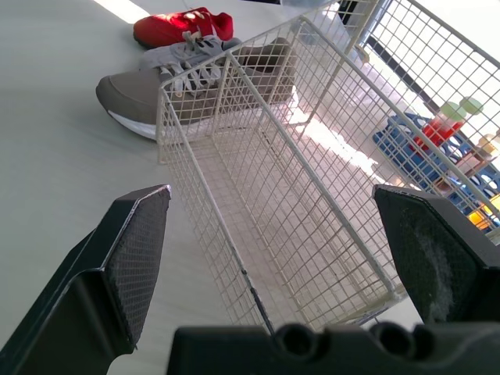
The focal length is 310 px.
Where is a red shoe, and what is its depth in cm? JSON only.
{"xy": [158, 30], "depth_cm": 46.1}
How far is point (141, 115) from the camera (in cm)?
33.4
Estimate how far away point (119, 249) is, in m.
0.064
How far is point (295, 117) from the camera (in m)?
0.433
